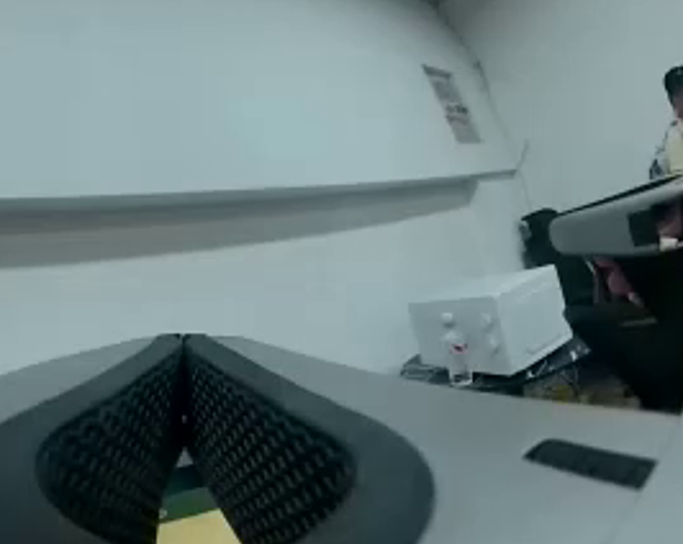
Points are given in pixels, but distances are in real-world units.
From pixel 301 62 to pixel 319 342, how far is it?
1.161 meters

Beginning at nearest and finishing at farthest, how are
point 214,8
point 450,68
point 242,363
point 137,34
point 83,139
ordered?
point 242,363 → point 83,139 → point 137,34 → point 214,8 → point 450,68

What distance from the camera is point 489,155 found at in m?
2.685

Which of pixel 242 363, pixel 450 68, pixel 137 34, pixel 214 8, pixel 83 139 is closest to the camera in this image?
pixel 242 363

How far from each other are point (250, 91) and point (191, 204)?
19.30 inches

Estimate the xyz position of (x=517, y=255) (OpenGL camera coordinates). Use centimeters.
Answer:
(125.1, 7.1, -293.9)

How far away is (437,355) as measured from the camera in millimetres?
1522

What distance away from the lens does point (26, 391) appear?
0.070 metres

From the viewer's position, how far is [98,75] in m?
0.880

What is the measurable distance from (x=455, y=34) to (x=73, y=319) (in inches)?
136.06

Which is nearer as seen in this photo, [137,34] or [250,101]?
[137,34]

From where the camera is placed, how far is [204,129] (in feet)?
3.694

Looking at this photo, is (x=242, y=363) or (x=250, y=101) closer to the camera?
(x=242, y=363)

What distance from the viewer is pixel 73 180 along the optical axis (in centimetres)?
80.5

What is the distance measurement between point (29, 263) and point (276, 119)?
3.244 ft

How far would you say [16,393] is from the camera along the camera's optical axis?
0.225 ft

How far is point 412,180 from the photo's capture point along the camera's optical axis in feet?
6.325

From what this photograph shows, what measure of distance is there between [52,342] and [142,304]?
28.3cm

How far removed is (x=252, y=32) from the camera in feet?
4.532

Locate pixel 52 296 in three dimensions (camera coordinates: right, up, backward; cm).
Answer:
(-75.1, -11.7, -87.9)

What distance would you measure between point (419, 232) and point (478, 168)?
72.5cm

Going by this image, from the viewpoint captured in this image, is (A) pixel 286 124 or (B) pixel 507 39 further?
(B) pixel 507 39

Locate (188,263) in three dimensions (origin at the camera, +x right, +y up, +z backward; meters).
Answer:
(-0.474, 0.012, -1.194)
